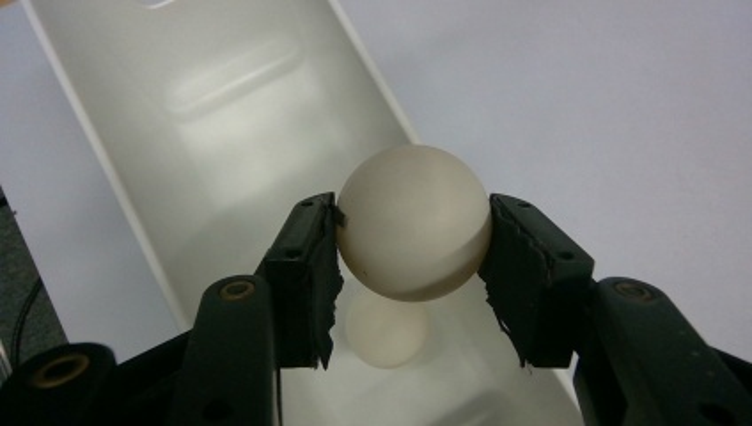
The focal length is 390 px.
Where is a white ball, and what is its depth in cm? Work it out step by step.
Pixel: (410, 265)
Edges: (343, 223), (490, 223)
Size in pixels = 490 - 343 = 147 px
Physical size ≈ 3.7 cm
Distance from the camera = focal length * physical size / size in pixels = 390 * 3.7 / 147 = 9.8 cm
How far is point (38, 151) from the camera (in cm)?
22.4
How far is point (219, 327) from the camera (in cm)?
6.2
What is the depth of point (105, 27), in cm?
17.1
